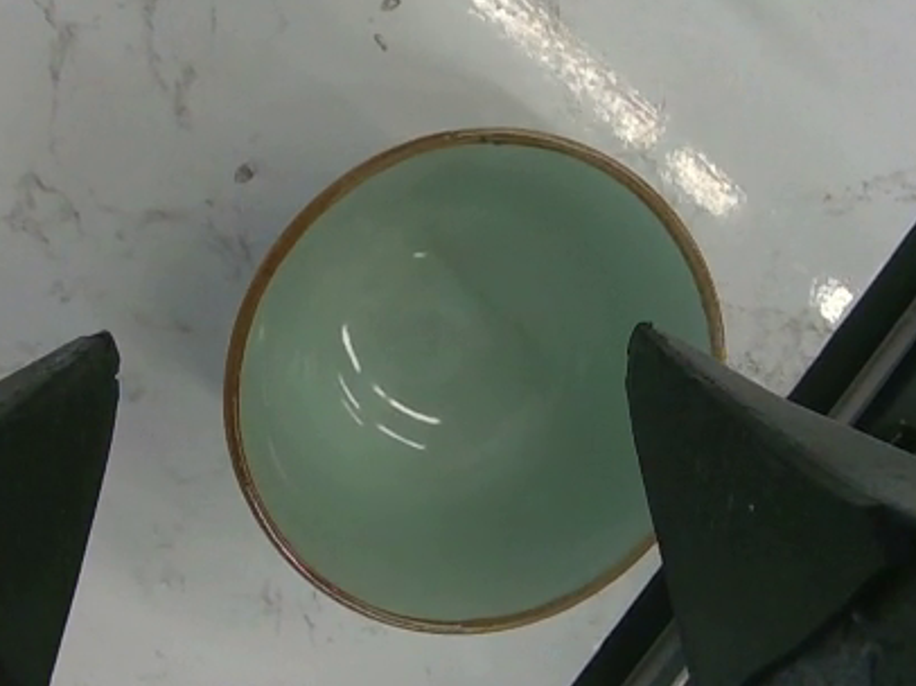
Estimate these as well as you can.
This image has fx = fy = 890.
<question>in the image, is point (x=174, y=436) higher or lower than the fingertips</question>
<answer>Lower.</answer>
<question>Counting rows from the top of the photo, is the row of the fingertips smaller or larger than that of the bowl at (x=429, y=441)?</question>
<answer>Smaller.</answer>
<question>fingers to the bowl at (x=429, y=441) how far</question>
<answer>10.3 centimeters.</answer>
